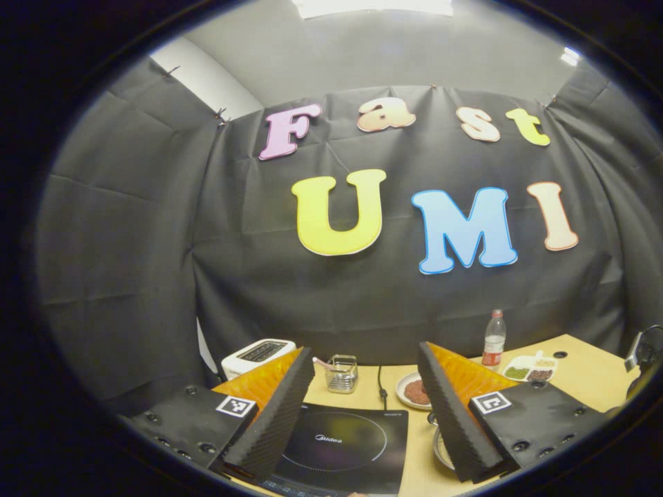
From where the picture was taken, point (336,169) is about 79.7 cm away.
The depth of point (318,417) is 34.2 cm.
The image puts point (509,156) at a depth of 60.3 cm.
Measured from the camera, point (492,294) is 58.8 cm away.
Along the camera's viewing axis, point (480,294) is 60.2 cm out.
